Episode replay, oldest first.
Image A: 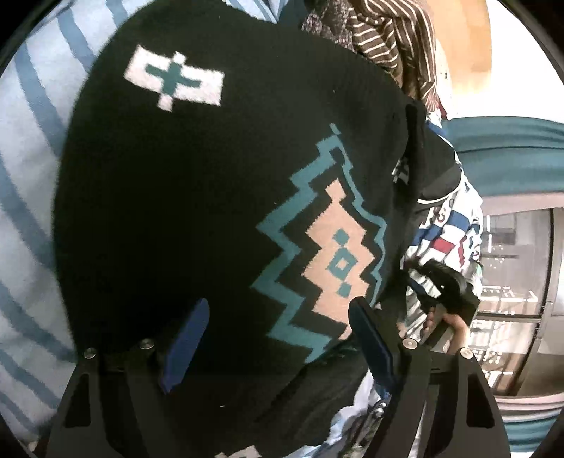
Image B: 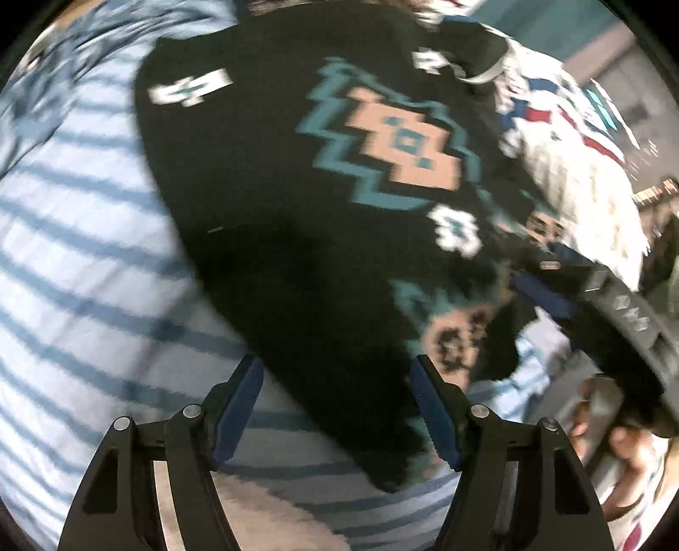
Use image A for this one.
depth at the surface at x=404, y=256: 0.466 meters
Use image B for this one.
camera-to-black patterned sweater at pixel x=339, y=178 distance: 0.198 meters
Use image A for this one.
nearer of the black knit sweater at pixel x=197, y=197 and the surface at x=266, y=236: The black knit sweater at pixel x=197, y=197
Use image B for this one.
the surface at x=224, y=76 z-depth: 0.176 meters
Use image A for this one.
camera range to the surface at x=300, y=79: 0.171 meters
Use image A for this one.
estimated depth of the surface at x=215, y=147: 0.128 meters
